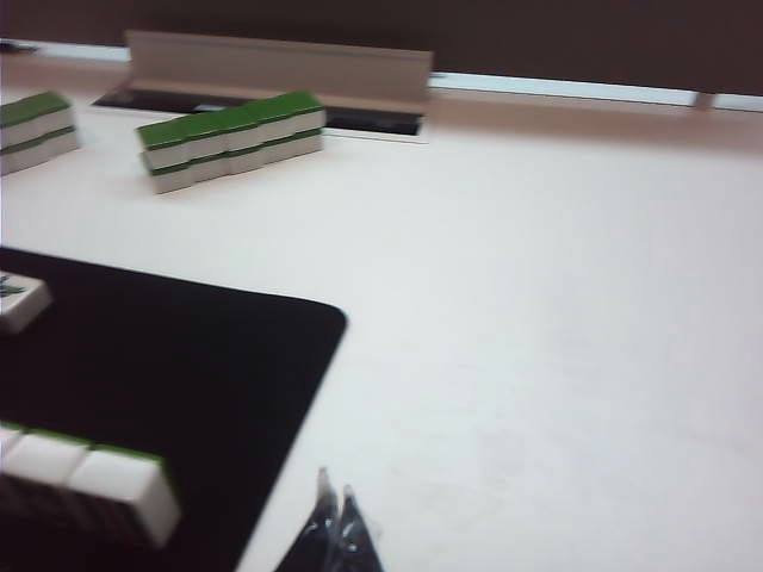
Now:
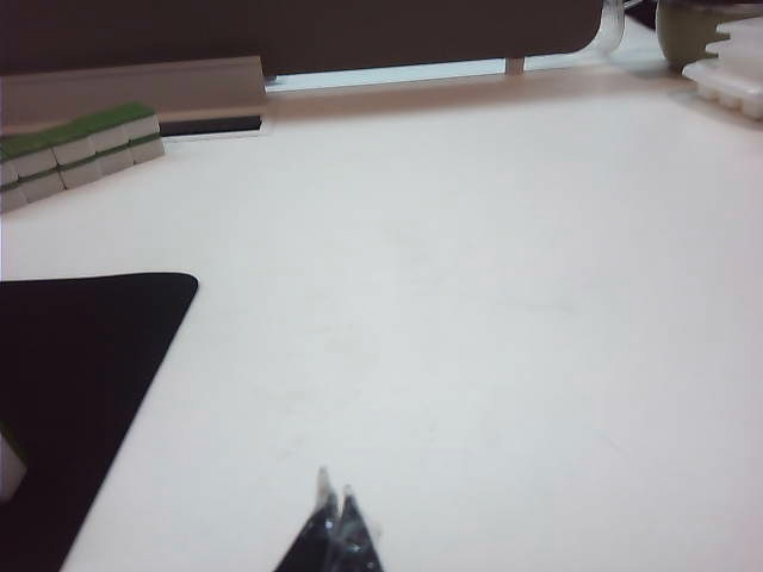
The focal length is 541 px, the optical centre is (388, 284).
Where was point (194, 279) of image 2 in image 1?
[343, 315]
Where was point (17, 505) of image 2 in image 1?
[169, 548]
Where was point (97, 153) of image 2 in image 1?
[263, 143]
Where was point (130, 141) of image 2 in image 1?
[295, 134]
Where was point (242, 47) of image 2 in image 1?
[415, 39]
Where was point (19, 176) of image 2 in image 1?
[192, 158]
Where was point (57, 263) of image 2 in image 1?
[218, 264]
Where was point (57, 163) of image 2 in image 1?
[227, 149]
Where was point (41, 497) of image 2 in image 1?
[191, 544]
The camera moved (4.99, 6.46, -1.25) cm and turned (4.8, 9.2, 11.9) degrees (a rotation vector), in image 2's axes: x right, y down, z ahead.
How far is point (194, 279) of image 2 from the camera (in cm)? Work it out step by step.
In image 1: (343, 315)
Lens distortion: small
With the camera's turn undone = (343, 315) rotated by (-4.8, -9.2, -11.9) degrees = (266, 380)
Parallax in y = 380 - 279 = 101 px
Pixels from centre = 380 - 284 = 96 px
Depth = (focal length · move down - pixels from centre · move ahead) / parallax = (541 · 6.46 - 96 · (-1.25)) / 101 = (3494.86 - (-120)) / 101 = 3614.86 / 101 = 35.8 cm
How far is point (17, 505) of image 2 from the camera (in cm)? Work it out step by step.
In image 1: (169, 548)
Lens distortion: small
With the camera's turn undone = (169, 548) rotated by (-4.8, -9.2, -11.9) degrees = (120, 685)
Parallax in y = 685 - 505 = 180 px
Pixels from centre = 685 - 284 = 401 px
Depth = (focal length · move down - pixels from centre · move ahead) / parallax = (541 · 6.46 - 401 · (-1.25)) / 180 = (3494.86 - (-501.25)) / 180 = 3996.11 / 180 = 22.2 cm
